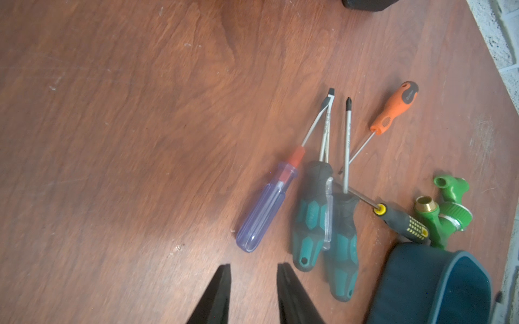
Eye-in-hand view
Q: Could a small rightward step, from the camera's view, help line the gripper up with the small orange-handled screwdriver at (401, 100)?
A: Yes.
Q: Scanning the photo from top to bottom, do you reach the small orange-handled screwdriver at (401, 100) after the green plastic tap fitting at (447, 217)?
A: No.
